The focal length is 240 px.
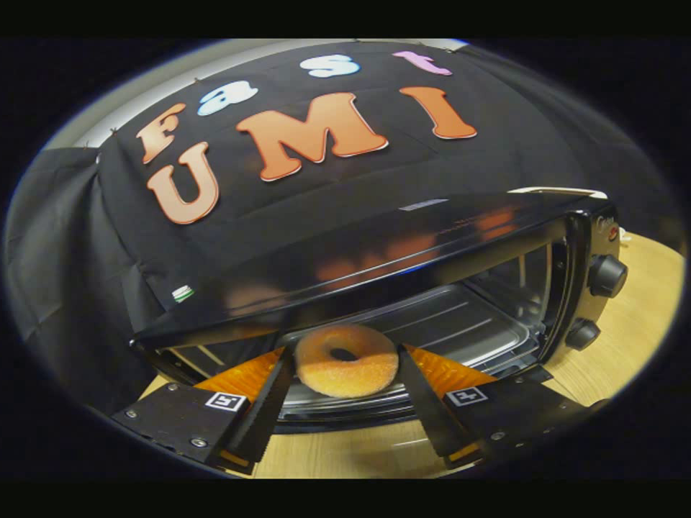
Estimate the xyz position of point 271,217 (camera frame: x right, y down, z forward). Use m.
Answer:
(-0.198, -0.128, 0.598)

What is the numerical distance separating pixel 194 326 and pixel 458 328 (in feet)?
0.673

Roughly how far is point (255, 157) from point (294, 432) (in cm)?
65.1

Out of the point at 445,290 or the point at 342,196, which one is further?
the point at 342,196

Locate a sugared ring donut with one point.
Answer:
[347, 370]

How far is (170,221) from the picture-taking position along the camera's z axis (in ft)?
1.927

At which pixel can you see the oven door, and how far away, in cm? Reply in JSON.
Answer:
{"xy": [344, 421], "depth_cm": 15.7}

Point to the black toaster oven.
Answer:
(344, 252)

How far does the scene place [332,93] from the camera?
0.475 m

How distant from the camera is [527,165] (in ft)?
1.773

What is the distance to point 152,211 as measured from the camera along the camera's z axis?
57.0 centimetres

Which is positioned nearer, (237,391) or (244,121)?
(237,391)

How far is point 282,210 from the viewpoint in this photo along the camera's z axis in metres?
0.592

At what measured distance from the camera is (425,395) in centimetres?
8.8

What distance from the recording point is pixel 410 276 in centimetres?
9.0

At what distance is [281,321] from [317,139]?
0.578m

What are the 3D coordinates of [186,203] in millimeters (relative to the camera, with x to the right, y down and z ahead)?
(-475, -198, 571)

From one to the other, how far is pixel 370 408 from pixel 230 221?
24.34 inches

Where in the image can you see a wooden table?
(630, 345)

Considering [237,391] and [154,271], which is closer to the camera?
[237,391]

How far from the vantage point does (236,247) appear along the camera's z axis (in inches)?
24.55

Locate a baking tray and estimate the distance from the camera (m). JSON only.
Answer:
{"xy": [450, 324], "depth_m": 0.199}
